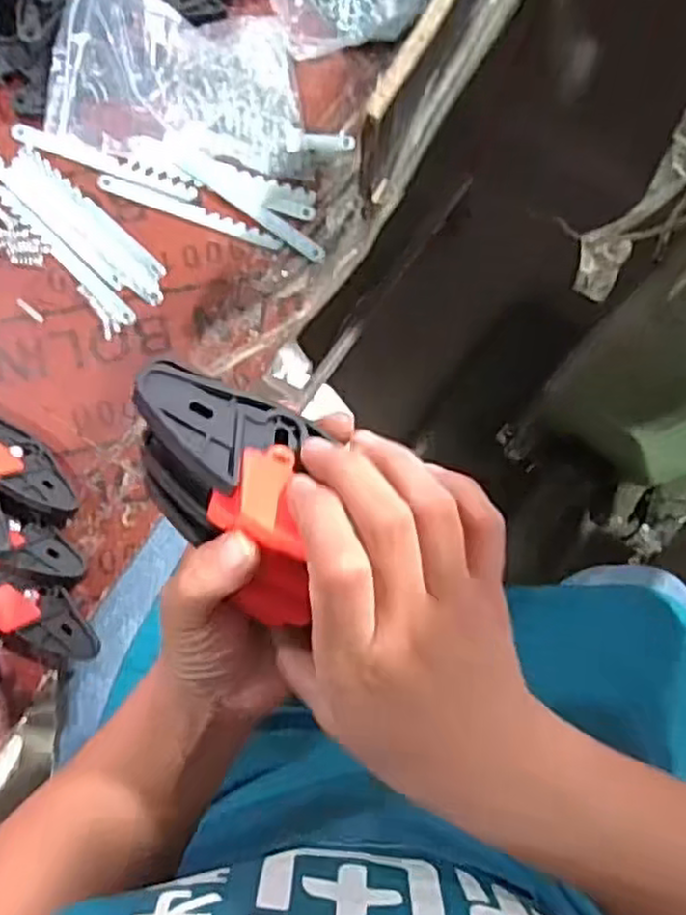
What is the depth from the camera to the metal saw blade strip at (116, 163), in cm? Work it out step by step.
Edges: (12, 129), (197, 194)
Actual span across the view: about 15.8 cm
Span in pixels = sqrt((197 - 12)^2 + (194 - 129)^2) = 196 px
Focal length: about 730 px
Distance = focal length * actual span / span in pixels = 730 * 15.8 / 196 = 58.8 cm
